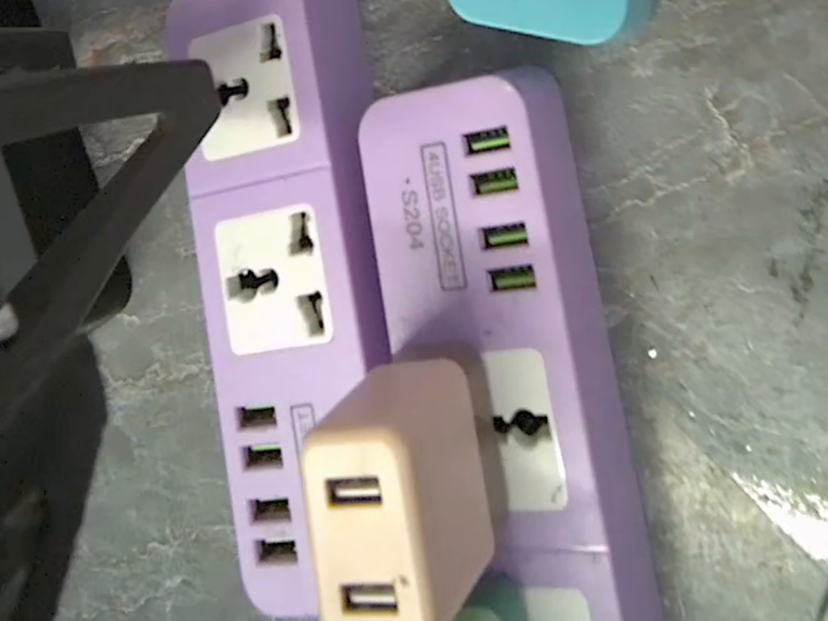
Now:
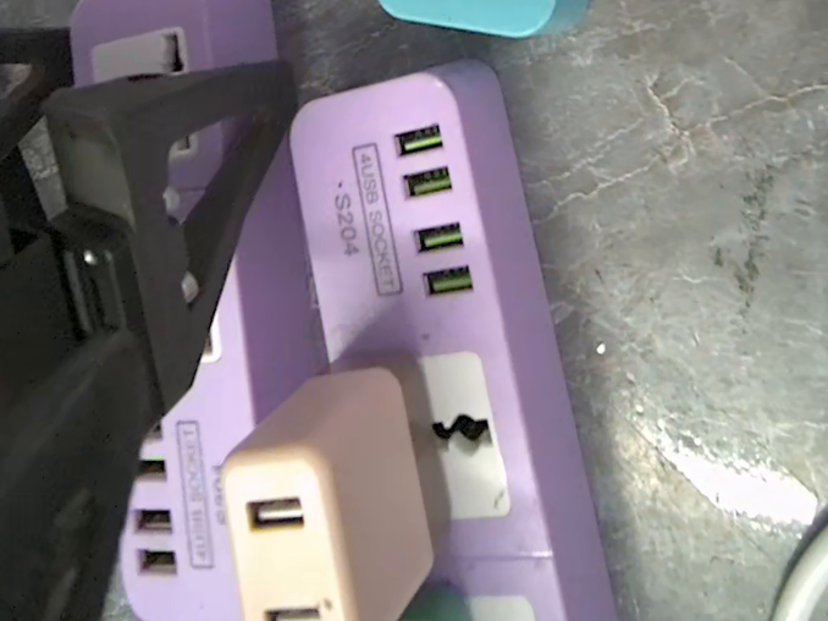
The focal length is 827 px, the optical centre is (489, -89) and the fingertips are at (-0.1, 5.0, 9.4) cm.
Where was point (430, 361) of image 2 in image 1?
[492, 356]
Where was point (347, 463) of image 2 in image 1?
[423, 446]
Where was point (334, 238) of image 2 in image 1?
[399, 233]
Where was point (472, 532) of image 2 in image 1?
[529, 524]
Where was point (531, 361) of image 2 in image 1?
[590, 360]
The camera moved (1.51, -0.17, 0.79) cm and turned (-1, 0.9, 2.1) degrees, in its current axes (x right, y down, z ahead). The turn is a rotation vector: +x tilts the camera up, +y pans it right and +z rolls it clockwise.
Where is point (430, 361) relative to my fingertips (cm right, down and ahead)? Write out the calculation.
Same point in image 1: (492, 356)
Lens distortion: small
Corrected for the turn = (492, 356) rotated by (1, -0.9, -2.1) degrees = (495, 337)
Disparity in x = 495 − 430 = 65 px
Pixels from centre = 495 − 489 = 6 px
Depth = (focal length × move right − pixels from centre × move ahead) / disparity = (827 × 1.51 − 6 × 0.79) / 65 = (1248.77 − 4.74) / 65 = 1244.03 / 65 = 19.1 cm
Right of the camera ≈ -1.4 cm
Down from the camera ≈ 9.7 cm
From the fingertips = (right, down, depth) − fingertips = (-1.4, 9.7, 19.1) − (-0.1, 5.0, 9.4) = (-1.3, 4.7, 9.7) cm
Between the fingers? no
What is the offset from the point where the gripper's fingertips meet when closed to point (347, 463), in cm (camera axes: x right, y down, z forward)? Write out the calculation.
Same point in image 1: (423, 446)
Lens distortion: small
Corrected for the turn = (423, 446) rotated by (1, -0.9, -2.1) degrees = (430, 429)
Disparity in x = 430 − 347 = 83 px
Pixels from centre = 430 − 489 = -59 px
Depth = (focal length × move right − pixels from centre × move ahead) / disparity = (827 × 1.51 − (-59) × 0.79) / 83 = (1248.77 − (-46.61)) / 83 = 1295.38 / 83 = 15.6 cm
Right of the camera ≈ -2.7 cm
Down from the camera ≈ 9.7 cm
From the fingertips = (right, down, depth) − fingertips = (-2.7, 9.7, 15.6) − (-0.1, 5.0, 9.4) = (-2.6, 4.7, 6.2) cm
Between the fingers? no
